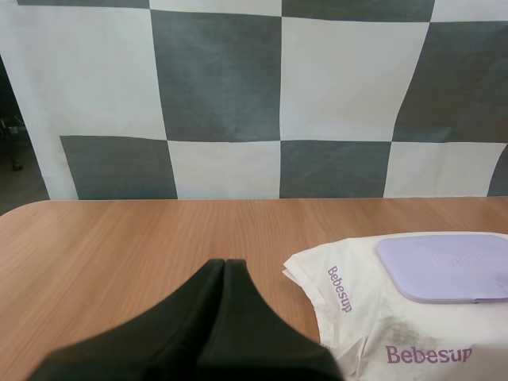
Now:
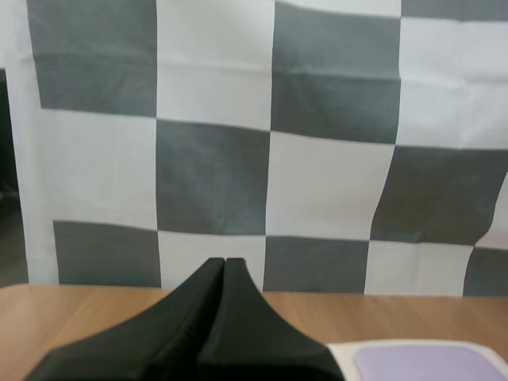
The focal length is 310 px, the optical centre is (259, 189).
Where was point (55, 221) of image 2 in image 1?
[61, 137]
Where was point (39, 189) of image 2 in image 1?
[38, 102]
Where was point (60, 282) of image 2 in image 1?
[79, 197]
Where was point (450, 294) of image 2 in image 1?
[473, 195]
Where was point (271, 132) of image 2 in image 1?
[283, 18]
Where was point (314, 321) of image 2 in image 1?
[332, 223]
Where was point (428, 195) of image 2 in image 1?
[462, 85]
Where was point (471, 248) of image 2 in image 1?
[503, 145]
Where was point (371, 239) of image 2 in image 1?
[394, 139]
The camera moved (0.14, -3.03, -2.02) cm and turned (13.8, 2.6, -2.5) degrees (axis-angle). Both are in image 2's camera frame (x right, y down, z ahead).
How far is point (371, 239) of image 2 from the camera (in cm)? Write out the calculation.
Match in image 1: (394, 139)
Lens distortion: small
With the camera's turn undone = (394, 139) rotated by (-13.8, -2.6, 2.5) degrees = (377, 220)
Disparity in y = 220 − 239 = -19 px
Pixels from centre = 220 − 189 = 31 px
Depth = (focal length × move down − pixels from centre × move ahead) / disparity = (310 × (-3.03) − 31 × (-2.02)) / (-19) = (-939.3 − (-62.62)) / (-19) = -876.68 / (-19) = 46.1 cm
